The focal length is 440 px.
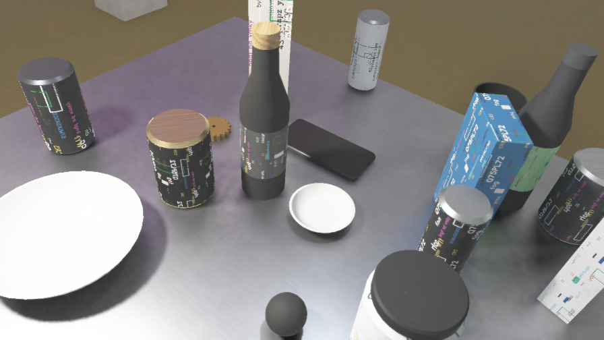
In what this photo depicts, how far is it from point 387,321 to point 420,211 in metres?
0.282

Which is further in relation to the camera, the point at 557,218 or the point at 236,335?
the point at 557,218

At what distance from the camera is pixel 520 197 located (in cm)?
59.8

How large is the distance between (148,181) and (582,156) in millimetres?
556

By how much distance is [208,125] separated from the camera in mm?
536

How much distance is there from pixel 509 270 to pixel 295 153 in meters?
0.329

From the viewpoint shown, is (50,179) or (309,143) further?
(309,143)

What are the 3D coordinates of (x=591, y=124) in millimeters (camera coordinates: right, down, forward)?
(1413, -222, 2167)

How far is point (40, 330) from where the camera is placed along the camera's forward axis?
0.447 meters

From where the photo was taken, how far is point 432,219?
45.5 cm

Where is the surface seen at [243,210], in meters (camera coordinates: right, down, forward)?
(-0.077, 0.053, 0.583)

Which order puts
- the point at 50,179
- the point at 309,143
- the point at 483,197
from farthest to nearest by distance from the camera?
the point at 309,143 > the point at 50,179 > the point at 483,197

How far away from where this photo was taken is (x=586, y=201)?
0.531 meters

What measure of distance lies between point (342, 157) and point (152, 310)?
0.335 metres

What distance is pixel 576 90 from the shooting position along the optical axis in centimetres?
50.1

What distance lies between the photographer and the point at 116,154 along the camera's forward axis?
2.110ft

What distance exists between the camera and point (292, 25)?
2.709 meters

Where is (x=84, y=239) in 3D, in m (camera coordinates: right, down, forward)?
(-0.258, 0.083, 0.526)

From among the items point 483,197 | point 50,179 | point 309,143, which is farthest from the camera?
point 309,143

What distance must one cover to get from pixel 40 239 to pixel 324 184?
0.353m

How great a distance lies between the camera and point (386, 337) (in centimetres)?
35.1

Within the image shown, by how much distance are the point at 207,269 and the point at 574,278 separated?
0.398 m

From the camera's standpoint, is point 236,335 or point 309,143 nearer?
point 236,335
